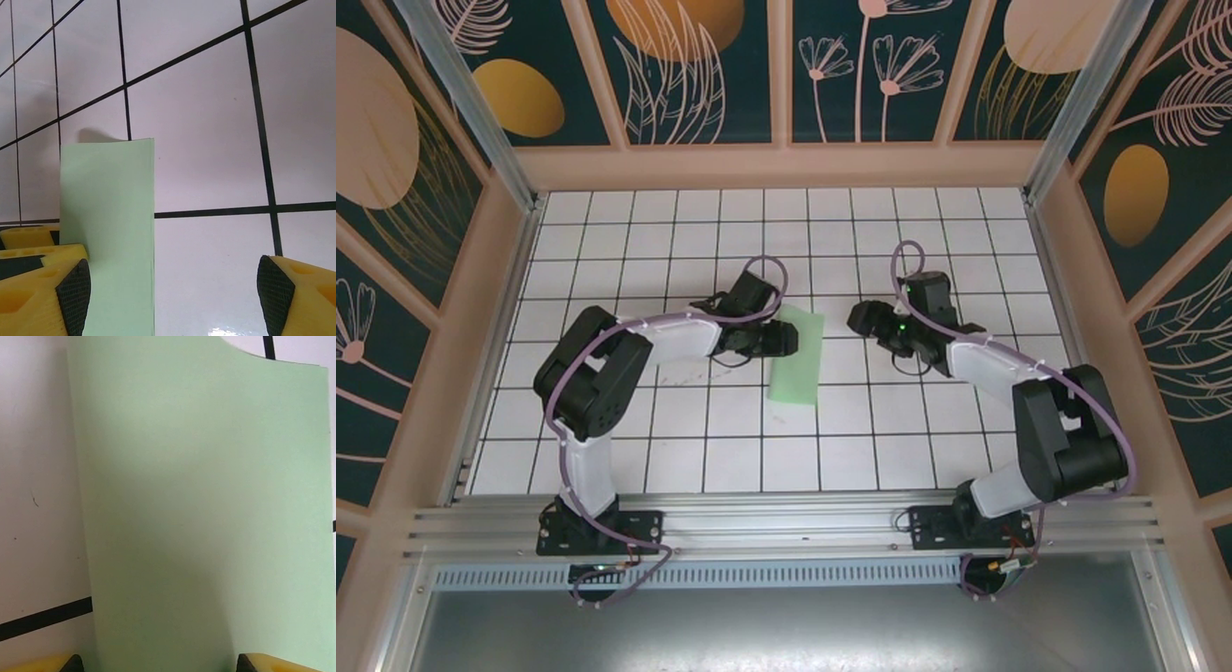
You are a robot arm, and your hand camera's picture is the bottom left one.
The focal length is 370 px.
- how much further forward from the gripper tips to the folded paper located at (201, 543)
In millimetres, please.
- 21 mm
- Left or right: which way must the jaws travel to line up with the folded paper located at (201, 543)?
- right
